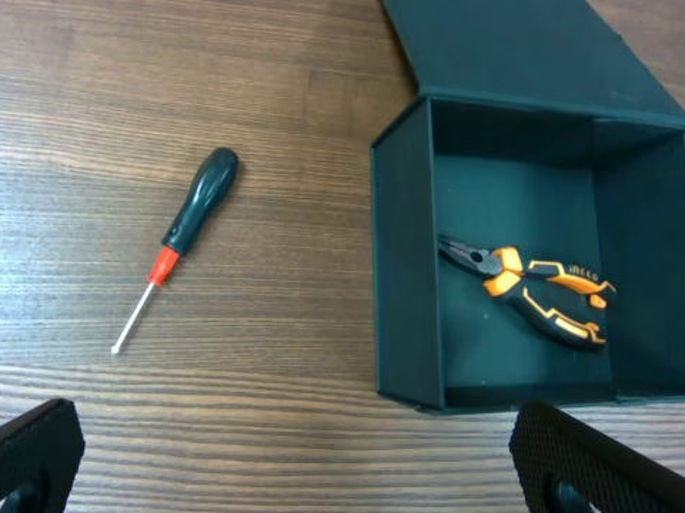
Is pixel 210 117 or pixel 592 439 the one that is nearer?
pixel 592 439

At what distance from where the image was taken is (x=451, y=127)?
315 mm

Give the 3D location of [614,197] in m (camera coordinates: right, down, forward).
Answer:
(0.210, -0.046, 0.379)

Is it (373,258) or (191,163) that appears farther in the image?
(373,258)

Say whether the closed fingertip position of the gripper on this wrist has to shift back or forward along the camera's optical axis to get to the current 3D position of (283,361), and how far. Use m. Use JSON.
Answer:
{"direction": "forward", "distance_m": 0.208}

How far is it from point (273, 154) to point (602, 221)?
10.61 inches

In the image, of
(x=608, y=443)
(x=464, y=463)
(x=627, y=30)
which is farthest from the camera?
(x=627, y=30)

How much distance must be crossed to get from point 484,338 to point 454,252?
68mm

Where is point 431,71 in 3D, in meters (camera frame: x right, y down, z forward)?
(0.052, -0.109, 0.279)

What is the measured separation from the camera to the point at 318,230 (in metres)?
0.32

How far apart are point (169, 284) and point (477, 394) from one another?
209 millimetres

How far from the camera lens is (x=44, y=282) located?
0.26 m

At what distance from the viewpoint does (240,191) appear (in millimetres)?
310

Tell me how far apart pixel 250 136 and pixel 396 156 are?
0.332ft

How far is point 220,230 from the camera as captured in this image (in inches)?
11.90

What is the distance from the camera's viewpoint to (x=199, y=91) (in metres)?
0.31

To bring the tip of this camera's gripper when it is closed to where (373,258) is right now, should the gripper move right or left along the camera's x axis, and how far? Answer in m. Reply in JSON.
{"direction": "right", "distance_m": 0.030}

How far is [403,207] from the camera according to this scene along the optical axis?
0.962 ft

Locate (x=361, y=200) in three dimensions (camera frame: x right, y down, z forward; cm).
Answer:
(1.3, -4.1, 33.7)

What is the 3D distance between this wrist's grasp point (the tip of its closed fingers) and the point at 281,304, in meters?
0.21

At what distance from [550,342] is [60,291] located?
1.135ft

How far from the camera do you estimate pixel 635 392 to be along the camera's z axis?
31.4cm

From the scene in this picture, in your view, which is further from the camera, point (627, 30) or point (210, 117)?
point (627, 30)

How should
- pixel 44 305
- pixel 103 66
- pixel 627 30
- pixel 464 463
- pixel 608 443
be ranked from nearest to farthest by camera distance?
1. pixel 608 443
2. pixel 44 305
3. pixel 103 66
4. pixel 464 463
5. pixel 627 30

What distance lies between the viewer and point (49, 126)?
0.912 ft

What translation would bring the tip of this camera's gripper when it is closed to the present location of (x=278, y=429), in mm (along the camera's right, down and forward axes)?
(-32, 78, 201)

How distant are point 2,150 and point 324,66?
0.738 ft
